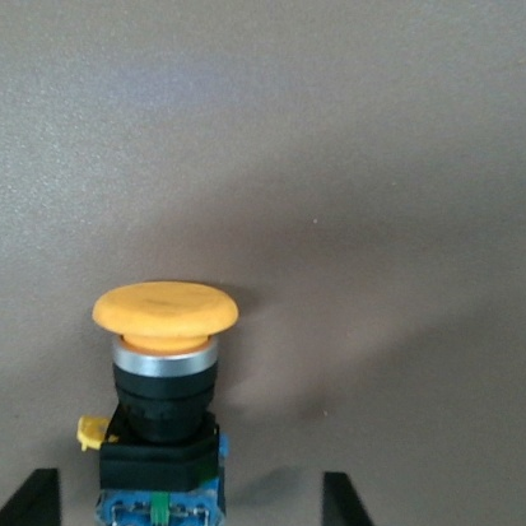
**Question:** Give me the longest visible dimension of the yellow-capped button at pixel (x=161, y=317). Measure in m. Just the number.
**Answer:** 0.039

**Question:** distance from camera to the yellow-capped button at pixel (x=161, y=317)? Measure in m. Just the number.
**Answer:** 0.127

